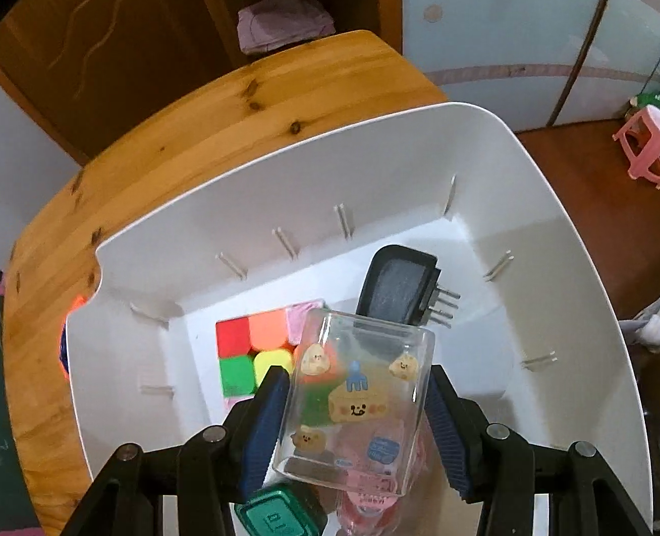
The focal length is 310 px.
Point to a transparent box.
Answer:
(357, 401)

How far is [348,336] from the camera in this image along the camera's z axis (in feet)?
0.36

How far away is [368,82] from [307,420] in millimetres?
287

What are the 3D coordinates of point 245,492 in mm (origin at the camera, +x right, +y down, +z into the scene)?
(-22, 55, 60)

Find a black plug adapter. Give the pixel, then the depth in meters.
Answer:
(397, 289), 0.158 meters

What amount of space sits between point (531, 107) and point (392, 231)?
1.11 metres

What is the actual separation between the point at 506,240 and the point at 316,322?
0.352 ft

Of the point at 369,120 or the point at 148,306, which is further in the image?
the point at 148,306

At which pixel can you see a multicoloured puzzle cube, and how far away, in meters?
(251, 354), 0.129 meters

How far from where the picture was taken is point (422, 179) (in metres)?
0.17

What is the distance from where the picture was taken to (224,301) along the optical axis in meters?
0.20

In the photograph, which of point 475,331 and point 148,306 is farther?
point 148,306

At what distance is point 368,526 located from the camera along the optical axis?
109 millimetres

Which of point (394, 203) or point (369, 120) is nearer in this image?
point (369, 120)

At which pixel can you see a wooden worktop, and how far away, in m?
[211, 113], 0.284 m

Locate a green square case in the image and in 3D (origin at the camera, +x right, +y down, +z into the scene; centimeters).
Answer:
[279, 524], at (-2.7, 12.1, 10.9)

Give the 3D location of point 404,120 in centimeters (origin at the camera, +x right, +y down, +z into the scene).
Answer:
(3.3, -6.8, 12.7)

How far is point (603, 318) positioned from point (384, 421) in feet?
0.31

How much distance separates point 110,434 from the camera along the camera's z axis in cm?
11.3

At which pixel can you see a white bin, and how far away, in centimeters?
(544,219), 10.8 centimeters

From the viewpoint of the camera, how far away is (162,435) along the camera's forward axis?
0.15 meters

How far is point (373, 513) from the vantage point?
0.11 meters

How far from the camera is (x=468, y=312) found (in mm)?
168
